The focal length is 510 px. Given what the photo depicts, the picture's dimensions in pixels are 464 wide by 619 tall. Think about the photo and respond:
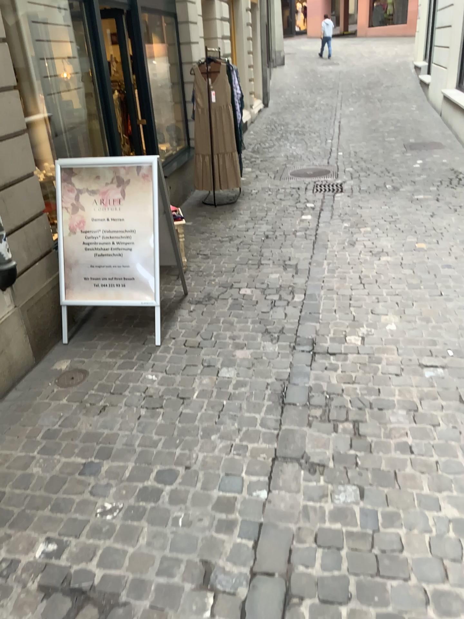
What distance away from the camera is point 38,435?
246 cm

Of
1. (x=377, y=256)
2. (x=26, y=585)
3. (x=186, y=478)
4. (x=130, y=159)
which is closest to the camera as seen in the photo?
(x=26, y=585)

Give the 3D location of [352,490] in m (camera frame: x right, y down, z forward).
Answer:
(0.48, 0.74, 2.03)

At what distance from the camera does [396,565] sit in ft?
5.62

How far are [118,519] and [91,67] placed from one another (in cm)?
383

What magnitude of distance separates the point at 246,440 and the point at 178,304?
159cm

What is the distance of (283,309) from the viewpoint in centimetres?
359

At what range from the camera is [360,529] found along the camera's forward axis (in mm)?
1861

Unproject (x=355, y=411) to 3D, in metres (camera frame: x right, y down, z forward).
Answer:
(0.60, 0.53, 2.50)

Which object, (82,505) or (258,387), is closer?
(82,505)

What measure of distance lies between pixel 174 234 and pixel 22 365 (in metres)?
1.47

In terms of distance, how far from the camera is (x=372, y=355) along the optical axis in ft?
9.71

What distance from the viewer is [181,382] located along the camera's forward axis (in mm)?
2832

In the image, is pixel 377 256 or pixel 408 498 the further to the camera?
pixel 377 256

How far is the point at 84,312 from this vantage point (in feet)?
11.5

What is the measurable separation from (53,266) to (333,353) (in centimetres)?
182

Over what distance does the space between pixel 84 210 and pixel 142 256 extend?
47 centimetres

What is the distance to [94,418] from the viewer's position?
2562mm

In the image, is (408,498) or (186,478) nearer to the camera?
(408,498)

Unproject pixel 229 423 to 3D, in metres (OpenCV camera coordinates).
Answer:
(-0.01, 0.58, 2.47)

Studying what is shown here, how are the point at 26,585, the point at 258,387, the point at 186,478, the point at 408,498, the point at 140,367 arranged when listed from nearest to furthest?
the point at 26,585, the point at 408,498, the point at 186,478, the point at 258,387, the point at 140,367

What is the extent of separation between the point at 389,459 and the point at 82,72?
3.91 metres

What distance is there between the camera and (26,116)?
2.94 m
